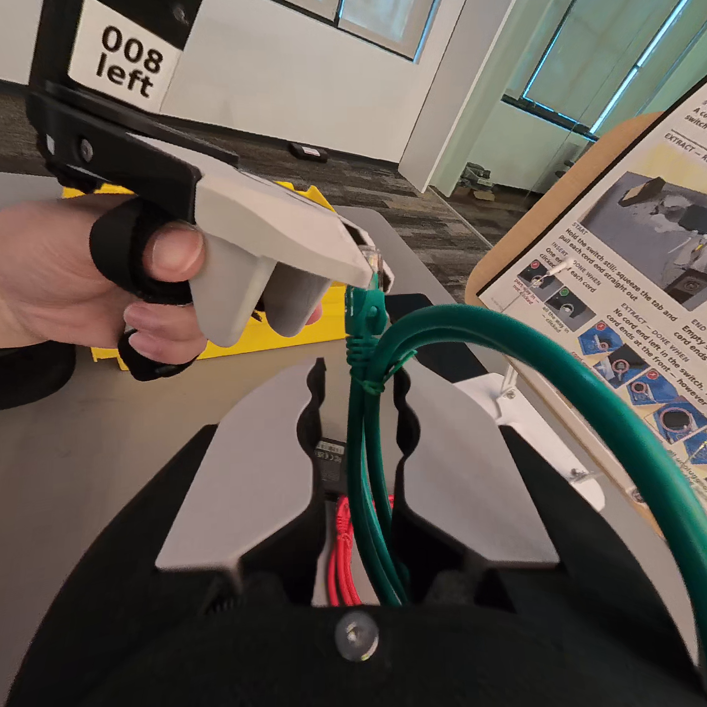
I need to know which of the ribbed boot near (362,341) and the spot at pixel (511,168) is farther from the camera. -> spot at pixel (511,168)
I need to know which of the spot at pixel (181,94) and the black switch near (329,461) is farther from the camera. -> spot at pixel (181,94)
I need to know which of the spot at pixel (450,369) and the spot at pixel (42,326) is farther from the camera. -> spot at pixel (450,369)
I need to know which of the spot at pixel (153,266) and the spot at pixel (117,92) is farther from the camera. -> spot at pixel (117,92)
